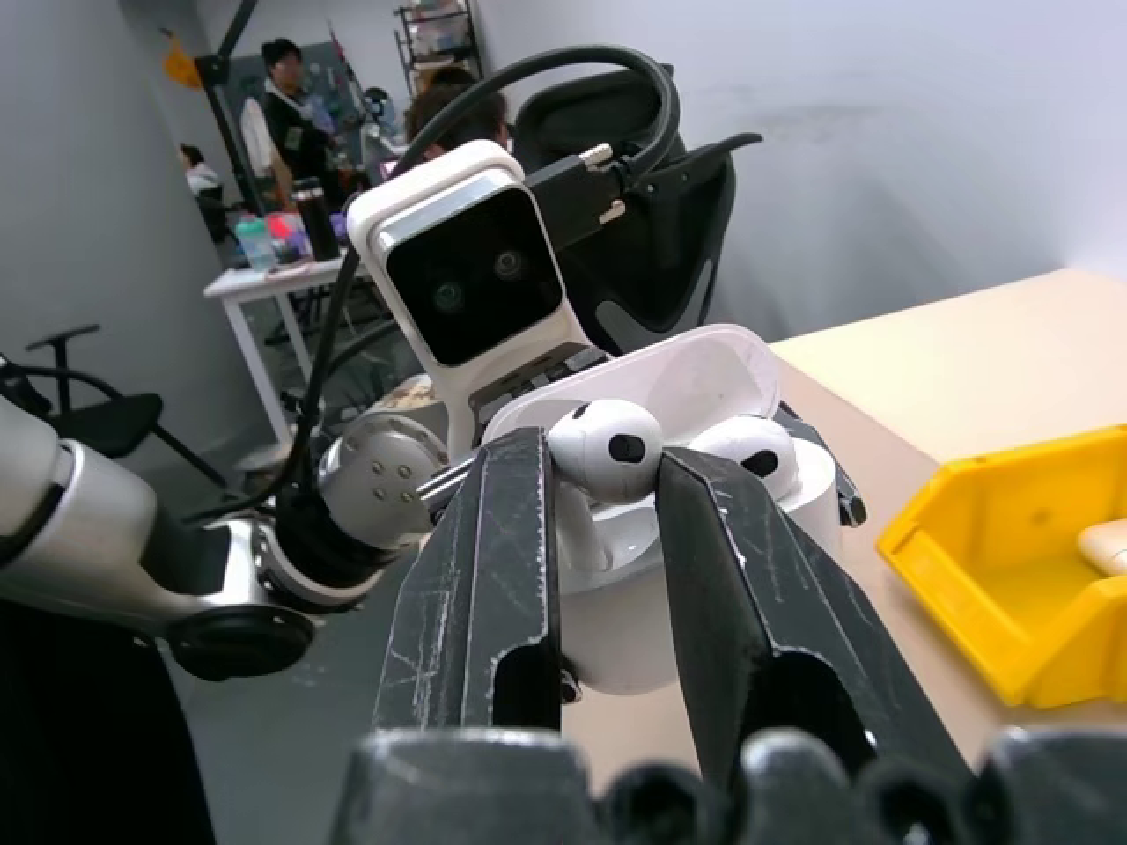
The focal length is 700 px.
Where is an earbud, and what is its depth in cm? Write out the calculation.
Location: (752, 440)
Opposite edges: (716, 424), (798, 475)
Span in the image = √((798 - 716)² + (475 - 424)²) = 97 px
Real span ≈ 1.6 cm
Depth = focal length × real span / span in the image = 700 × 1.6 / 97 = 11.5 cm
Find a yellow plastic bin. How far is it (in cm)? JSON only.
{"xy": [983, 541], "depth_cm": 36.8}
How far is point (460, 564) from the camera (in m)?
0.07
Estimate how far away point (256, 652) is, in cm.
31.3
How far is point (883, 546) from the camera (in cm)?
36.7
